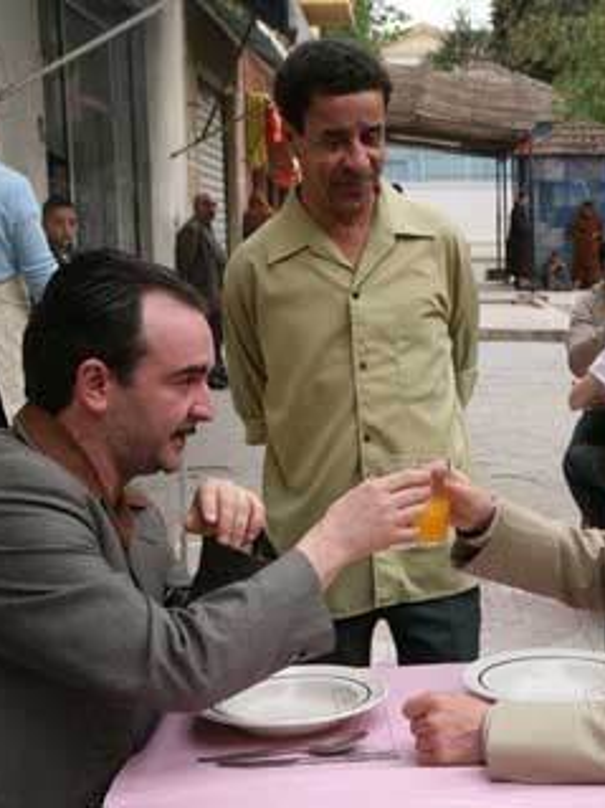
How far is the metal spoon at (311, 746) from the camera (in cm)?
183.0
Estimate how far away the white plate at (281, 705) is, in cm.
202.0
